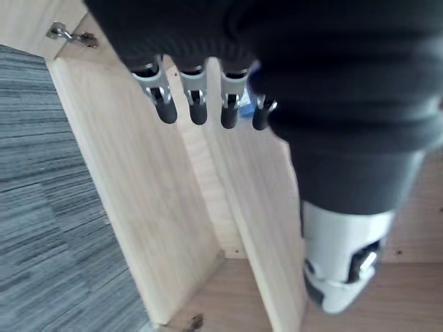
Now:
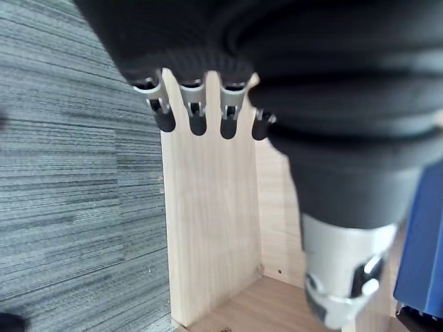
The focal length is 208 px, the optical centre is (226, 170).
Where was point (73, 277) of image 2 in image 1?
[47, 323]
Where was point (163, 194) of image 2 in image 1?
[109, 224]
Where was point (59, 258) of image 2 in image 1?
[29, 312]
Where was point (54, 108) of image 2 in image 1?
out of view
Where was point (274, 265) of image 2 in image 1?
[231, 247]
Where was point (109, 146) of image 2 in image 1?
[40, 199]
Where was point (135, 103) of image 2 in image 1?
[53, 150]
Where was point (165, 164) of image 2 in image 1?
[103, 196]
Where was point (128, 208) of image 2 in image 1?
[79, 248]
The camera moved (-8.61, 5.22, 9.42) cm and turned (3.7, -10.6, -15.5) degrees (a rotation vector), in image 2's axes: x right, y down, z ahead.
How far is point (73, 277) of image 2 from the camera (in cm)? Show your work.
In image 1: (47, 323)
Lens distortion: small
Without the rotation = (47, 323) rotated by (-3.7, 10.6, 15.5) degrees = (69, 277)
Disparity in x = 69 - 73 = -4 px, too small to triangulate
Estimated depth ≈ 41.5 cm
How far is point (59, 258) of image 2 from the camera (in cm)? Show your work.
In image 1: (29, 312)
Lens distortion: small
Without the rotation = (29, 312) rotated by (-3.7, 10.6, 15.5) degrees = (59, 261)
Disparity in y = 261 - 258 = 3 px, too small to triangulate
Estimated depth ≈ 40.0 cm
